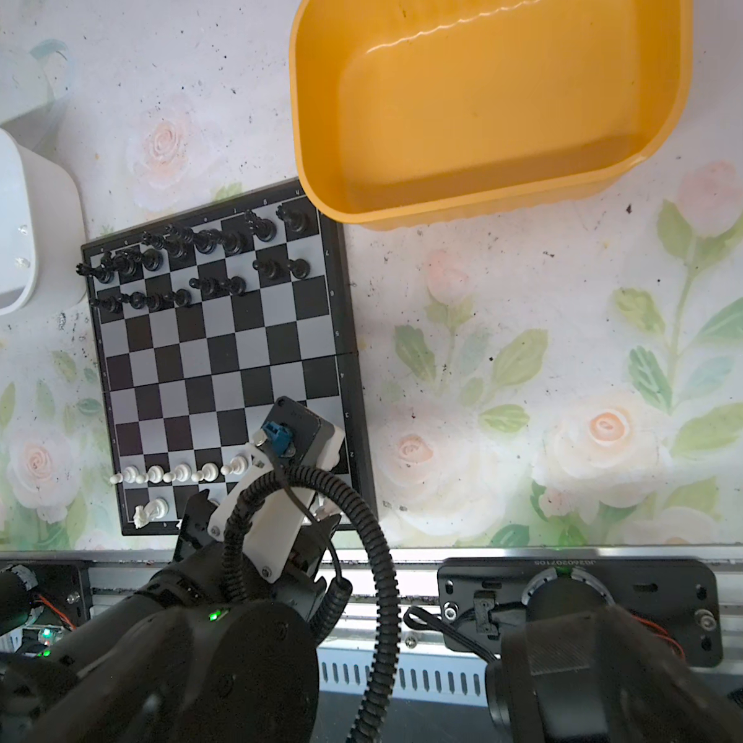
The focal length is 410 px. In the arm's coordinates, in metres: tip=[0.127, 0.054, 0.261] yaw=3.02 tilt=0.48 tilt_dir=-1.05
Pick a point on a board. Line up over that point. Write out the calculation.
Board: pixel (221, 360)
Spot straight below the gripper: (482, 430)
Error right in the picture ≈ -0.237 m
Error up in the picture ≈ 0.053 m
Picture right, in the arm's axes = (cos(yaw), sin(yaw)) = (cos(3.02), sin(3.02)) = (-0.993, 0.121)
Picture up, in the arm's axes = (-sin(yaw), cos(yaw)) = (-0.121, -0.993)
Move = error right * picture right + error up * picture up = -0.237 * (-0.993, 0.121) + 0.053 * (-0.121, -0.993) = (0.229, -0.081) m
New position = tip + move = (0.127, 0.054) + (0.229, -0.081) = (0.356, -0.027) m
Distance to move = sqrt(0.229^2 + (-0.081)^2) = 0.243 m
Already lined up (within 0.02 m)? 0.243 >= 0.02, so no
